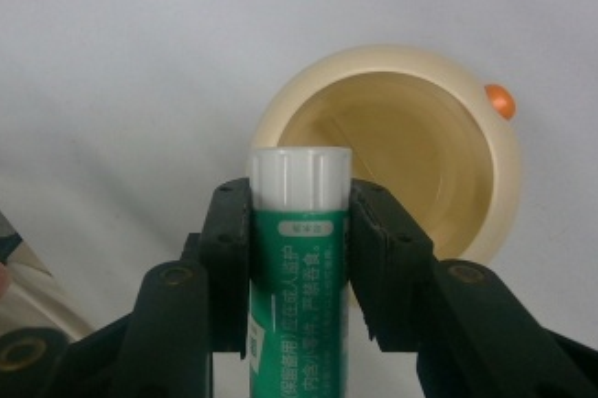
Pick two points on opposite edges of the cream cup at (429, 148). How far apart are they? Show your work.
Real size ≈ 9.0 cm
Opposite edges: (299, 71), (518, 201)
Size in the image = sqrt((518 - 299)^2 + (201 - 71)^2) = 255 px
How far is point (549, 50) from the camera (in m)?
0.21
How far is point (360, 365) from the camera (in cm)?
24.4
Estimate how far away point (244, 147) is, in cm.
25.5
